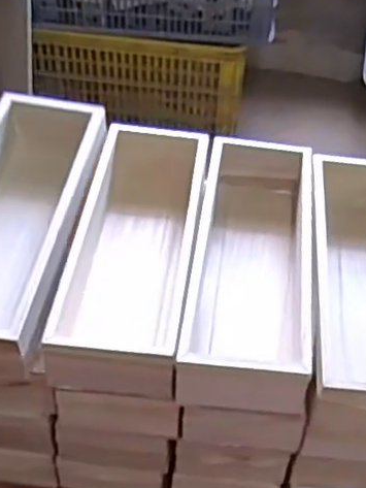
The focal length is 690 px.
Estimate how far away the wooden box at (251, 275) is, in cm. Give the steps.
Endpoints: (267, 142), (237, 409)
Physical size ≈ 24.7 cm
Size in the image = √((267 − 237)² + (409 − 142)²) = 269 px
Distance = focal length × physical size / size in the image = 690 × 24.7 / 269 = 63.4 cm
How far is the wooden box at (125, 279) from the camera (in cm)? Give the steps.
Endpoints: (141, 125), (102, 392)
Physical size ≈ 25.0 cm
Size in the image = √((141 − 102)² + (392 − 125)²) = 270 px
Distance = focal length × physical size / size in the image = 690 × 25.0 / 270 = 63.9 cm
